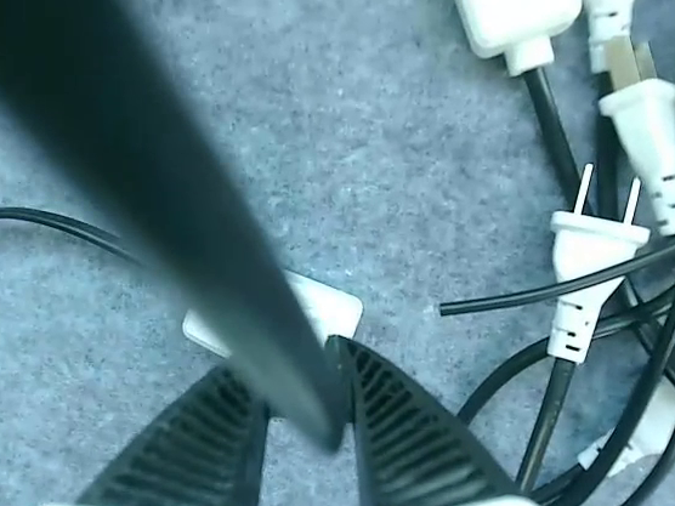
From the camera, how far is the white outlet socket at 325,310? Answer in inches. Approx. 6.5 in
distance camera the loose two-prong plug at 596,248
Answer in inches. Approx. 5.5 in
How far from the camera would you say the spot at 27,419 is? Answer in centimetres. Approx. 20.1 cm
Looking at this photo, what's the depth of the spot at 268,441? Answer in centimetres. Approx. 18.3 cm
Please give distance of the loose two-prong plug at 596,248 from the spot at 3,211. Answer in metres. Approx. 0.184 m
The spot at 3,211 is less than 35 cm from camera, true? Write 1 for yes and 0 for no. 1
